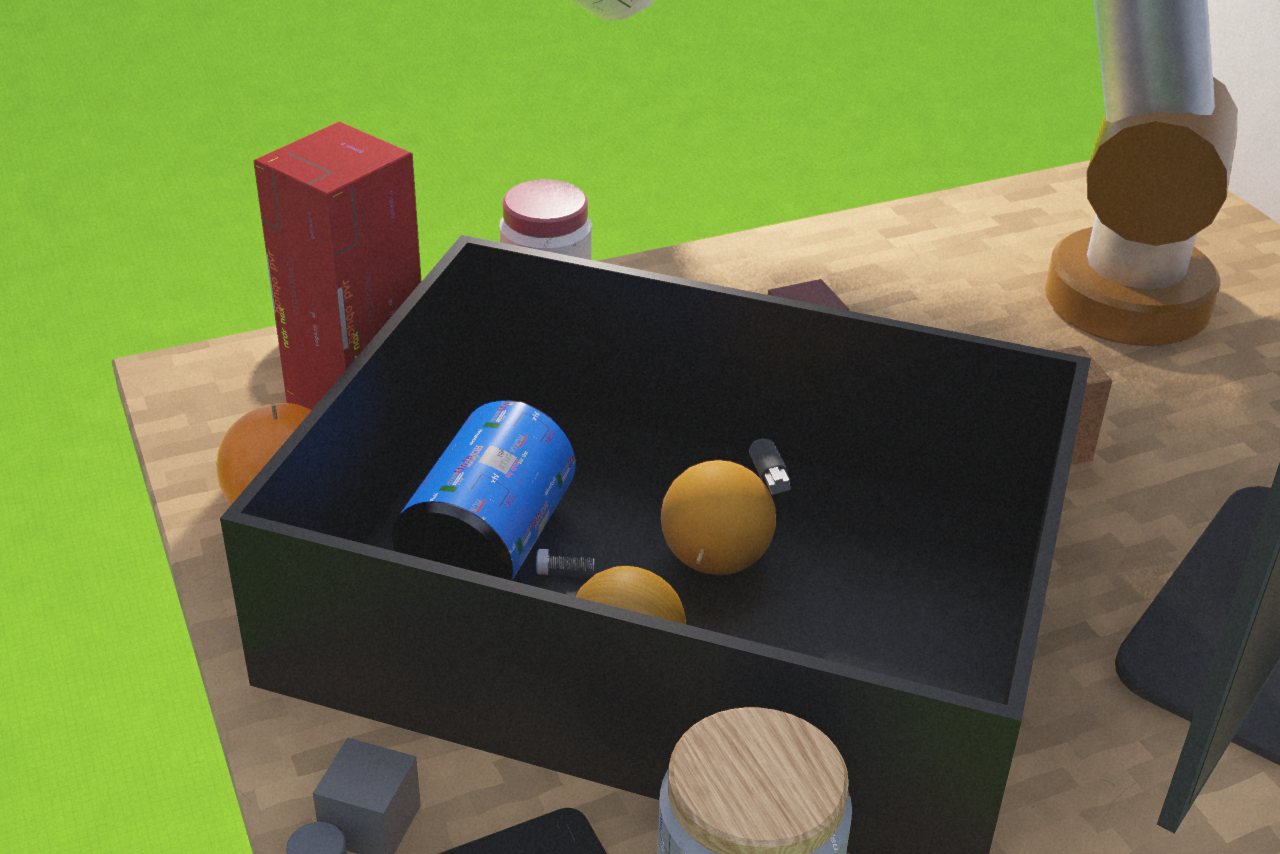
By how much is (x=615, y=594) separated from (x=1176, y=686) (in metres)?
0.313

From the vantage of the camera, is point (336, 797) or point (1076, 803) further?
point (1076, 803)

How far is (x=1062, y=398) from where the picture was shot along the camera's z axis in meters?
0.941

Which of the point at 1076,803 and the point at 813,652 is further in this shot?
the point at 813,652

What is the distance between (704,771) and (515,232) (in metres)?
0.480

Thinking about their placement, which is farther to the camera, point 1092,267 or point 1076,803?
point 1092,267

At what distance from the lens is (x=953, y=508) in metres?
0.999

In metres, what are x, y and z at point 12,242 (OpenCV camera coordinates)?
(-1.116, -0.328, 2.823)

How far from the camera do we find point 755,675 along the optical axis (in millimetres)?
737

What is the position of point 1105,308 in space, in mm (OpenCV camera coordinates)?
(335, -85, 1144)

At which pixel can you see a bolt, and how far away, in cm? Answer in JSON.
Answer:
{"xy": [559, 563], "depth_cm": 93.5}

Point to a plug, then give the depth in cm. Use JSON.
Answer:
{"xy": [770, 465], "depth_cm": 92.7}

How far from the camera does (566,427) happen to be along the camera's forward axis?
1.056m

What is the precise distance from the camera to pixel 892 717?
724mm

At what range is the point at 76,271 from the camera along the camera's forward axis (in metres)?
2.751

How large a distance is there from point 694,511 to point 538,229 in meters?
0.248

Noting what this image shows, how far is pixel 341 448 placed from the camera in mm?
900

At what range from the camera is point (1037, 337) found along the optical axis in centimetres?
116.1

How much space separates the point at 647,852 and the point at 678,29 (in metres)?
3.067
